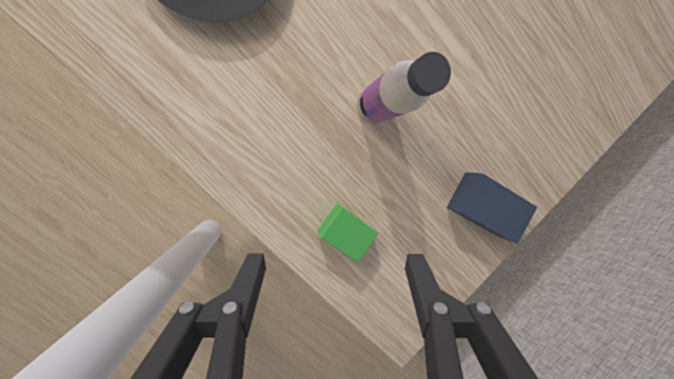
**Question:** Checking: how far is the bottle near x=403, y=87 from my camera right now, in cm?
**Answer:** ~23.6 centimeters

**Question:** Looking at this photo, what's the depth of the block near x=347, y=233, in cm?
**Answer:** ~33.2 centimeters

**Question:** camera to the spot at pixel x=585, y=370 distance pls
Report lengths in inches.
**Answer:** ~17.3 inches

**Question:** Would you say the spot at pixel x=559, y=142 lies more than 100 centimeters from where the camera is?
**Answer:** no

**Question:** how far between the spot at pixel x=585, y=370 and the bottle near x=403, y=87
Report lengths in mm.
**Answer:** ~524 millimeters

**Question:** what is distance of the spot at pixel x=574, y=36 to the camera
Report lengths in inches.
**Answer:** ~15.6 inches

